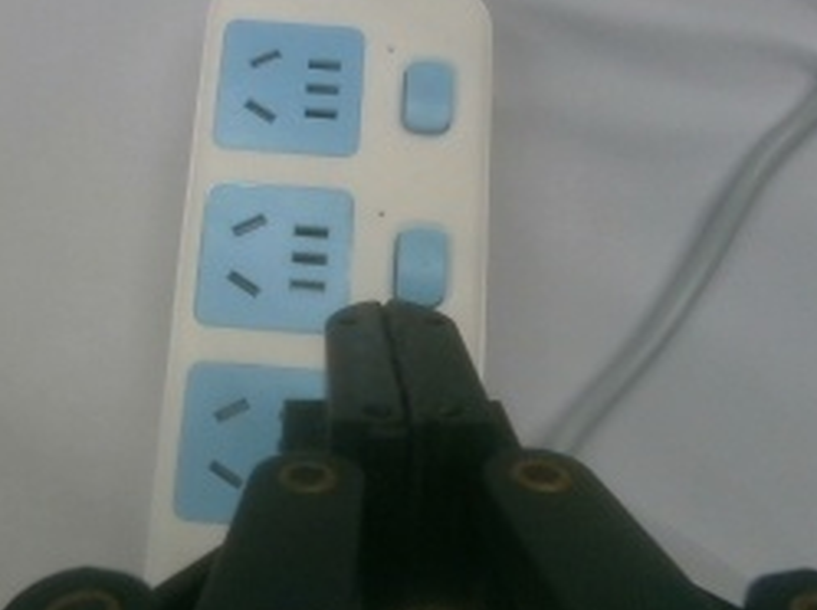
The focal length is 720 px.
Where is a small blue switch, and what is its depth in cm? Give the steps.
Pixel: (421, 250)
Edge pixels: (395, 267), (447, 267)
Span in the image = 447 − 395 = 52 px
Physical span ≈ 1.2 cm
Distance from the camera = focal length × physical span ÷ span in the image = 720 × 1.2 ÷ 52 = 16.6 cm
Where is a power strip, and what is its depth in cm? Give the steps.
Pixel: (339, 185)
Edge pixels: (177, 269), (484, 301)
Span in the image = √((484 − 177)² + (301 − 269)²) = 309 px
Physical span ≈ 7.0 cm
Distance from the camera = focal length × physical span ÷ span in the image = 720 × 7.0 ÷ 309 = 16.3 cm
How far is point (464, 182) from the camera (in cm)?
16.7
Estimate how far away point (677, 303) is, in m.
0.191
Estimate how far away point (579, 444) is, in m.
0.184
